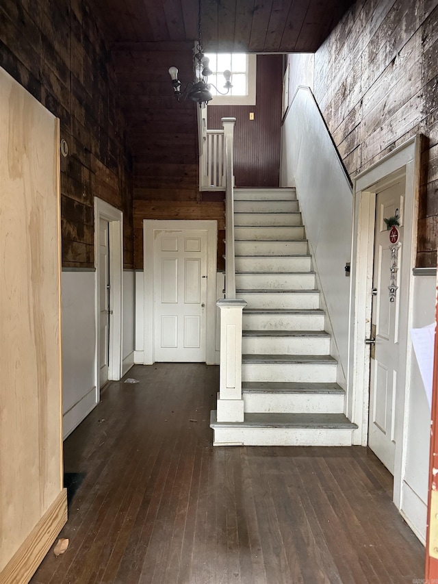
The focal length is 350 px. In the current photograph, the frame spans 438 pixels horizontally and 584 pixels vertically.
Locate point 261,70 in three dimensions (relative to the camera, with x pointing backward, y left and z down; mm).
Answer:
(-6914, -820, -4309)

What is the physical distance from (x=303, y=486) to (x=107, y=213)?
324 centimetres

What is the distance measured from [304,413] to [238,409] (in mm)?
596

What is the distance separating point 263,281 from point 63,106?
8.09 ft

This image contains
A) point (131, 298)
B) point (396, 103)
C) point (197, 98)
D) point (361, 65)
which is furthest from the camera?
point (131, 298)

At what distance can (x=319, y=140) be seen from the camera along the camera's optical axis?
3857mm

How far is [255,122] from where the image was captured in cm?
705

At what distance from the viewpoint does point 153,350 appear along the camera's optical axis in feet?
17.2

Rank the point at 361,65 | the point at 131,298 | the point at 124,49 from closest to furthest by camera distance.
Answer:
1. the point at 361,65
2. the point at 124,49
3. the point at 131,298

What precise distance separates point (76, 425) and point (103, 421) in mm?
241

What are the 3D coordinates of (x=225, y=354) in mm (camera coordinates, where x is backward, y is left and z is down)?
(-2795, -51, 491)

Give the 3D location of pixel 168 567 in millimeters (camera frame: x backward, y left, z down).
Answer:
(-1655, 238, 1287)

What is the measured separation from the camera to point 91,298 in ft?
11.3

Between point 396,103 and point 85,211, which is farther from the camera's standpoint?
point 85,211

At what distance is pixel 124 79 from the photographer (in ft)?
13.3

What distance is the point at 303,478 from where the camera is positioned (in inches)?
94.1

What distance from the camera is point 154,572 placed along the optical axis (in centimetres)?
163

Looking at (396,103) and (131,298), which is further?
(131,298)

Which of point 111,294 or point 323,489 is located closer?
point 323,489

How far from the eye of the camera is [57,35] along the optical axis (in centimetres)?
265

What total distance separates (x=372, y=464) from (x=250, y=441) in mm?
893

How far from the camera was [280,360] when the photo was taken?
3.17 m

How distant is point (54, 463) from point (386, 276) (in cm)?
241
